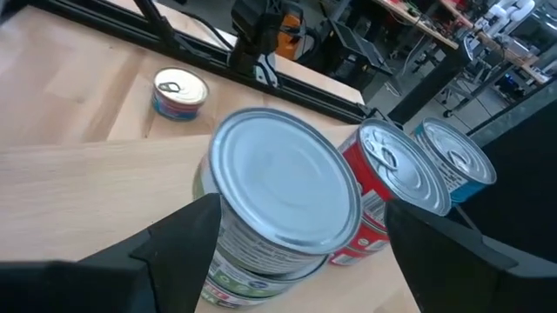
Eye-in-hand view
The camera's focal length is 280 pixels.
Let me know the depth of the point at (81, 185). [meters] Answer: Approximately 0.180 m
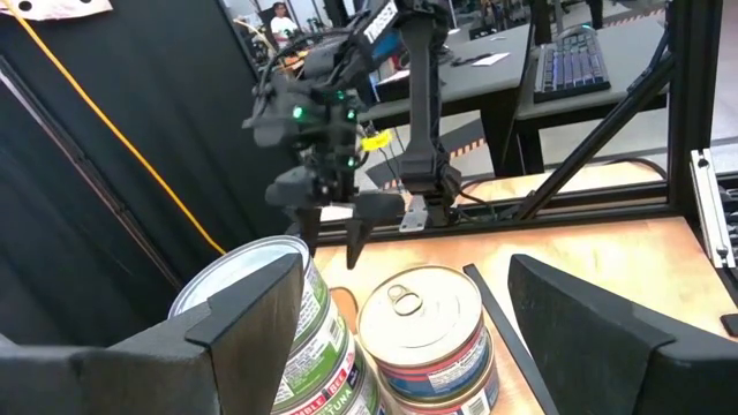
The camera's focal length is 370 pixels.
Let me know the depth of the point at (205, 21). [meters] Answer: Approximately 1.557 m
